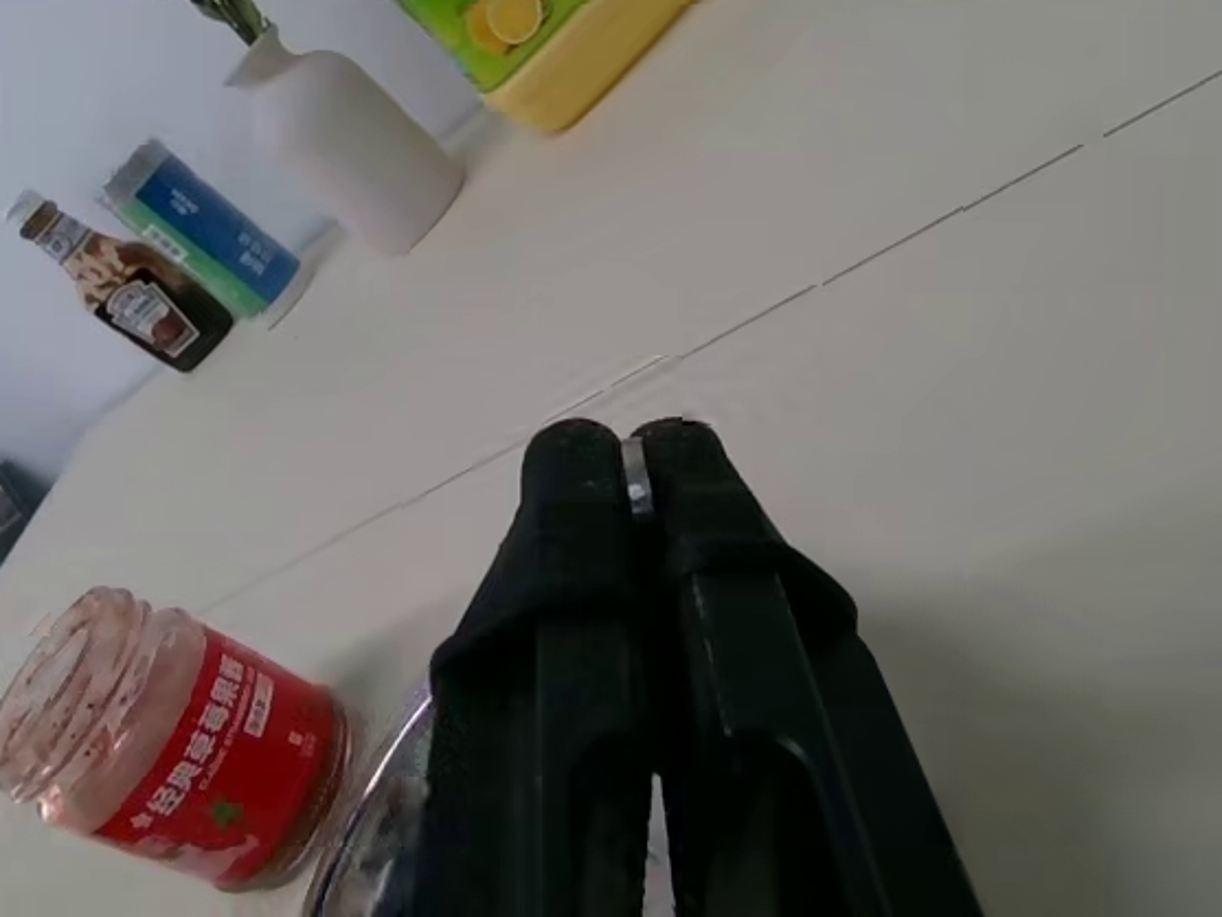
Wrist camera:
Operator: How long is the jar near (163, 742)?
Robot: The length of the jar near (163, 742) is about 9.4 cm.
